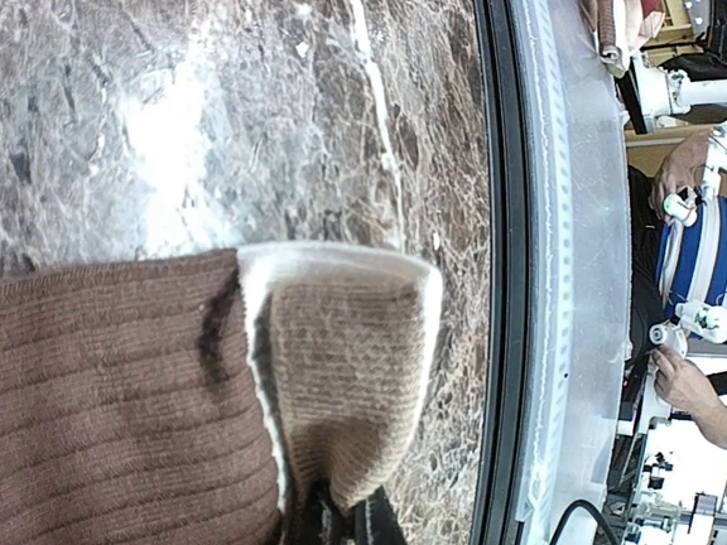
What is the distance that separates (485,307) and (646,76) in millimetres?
851

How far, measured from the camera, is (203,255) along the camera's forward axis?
0.074 meters

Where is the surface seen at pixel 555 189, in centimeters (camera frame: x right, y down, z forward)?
(11.0, -4.7, 22.8)

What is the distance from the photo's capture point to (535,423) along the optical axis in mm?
213

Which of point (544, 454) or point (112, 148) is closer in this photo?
point (112, 148)

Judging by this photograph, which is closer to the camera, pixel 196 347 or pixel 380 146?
pixel 196 347

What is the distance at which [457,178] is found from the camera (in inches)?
5.77

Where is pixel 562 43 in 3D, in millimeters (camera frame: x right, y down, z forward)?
(156, -175, 280)

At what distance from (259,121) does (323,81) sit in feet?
0.077

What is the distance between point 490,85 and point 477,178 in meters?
0.048

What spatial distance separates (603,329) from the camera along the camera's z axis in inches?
14.60

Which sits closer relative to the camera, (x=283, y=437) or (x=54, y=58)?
(x=54, y=58)

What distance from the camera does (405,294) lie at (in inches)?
2.80

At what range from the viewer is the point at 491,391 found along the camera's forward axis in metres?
0.172

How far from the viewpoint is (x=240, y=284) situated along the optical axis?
76 mm

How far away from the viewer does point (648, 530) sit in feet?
7.314

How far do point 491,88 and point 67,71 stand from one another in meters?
0.164
